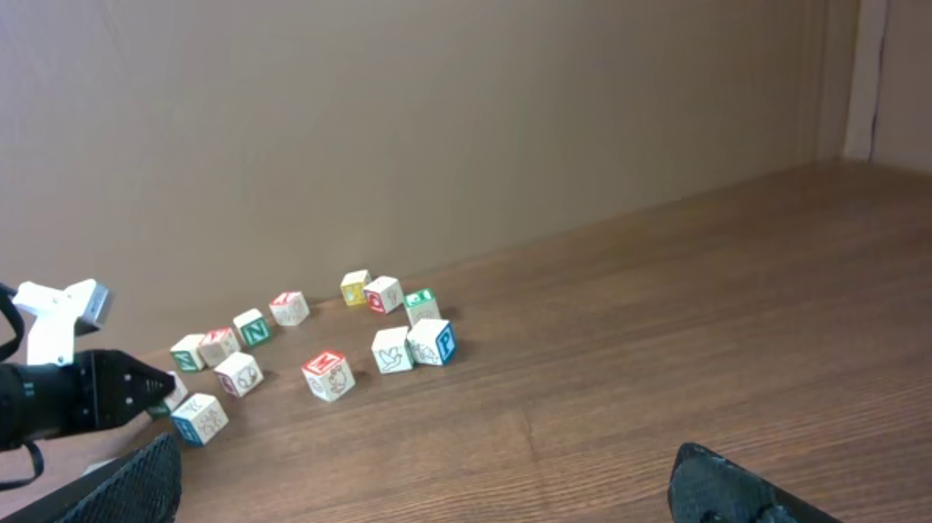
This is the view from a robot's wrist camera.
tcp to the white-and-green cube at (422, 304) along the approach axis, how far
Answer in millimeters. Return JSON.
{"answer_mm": 374}
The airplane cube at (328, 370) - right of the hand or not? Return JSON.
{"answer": false}
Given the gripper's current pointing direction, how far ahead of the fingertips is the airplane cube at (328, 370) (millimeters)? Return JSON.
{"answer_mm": 293}
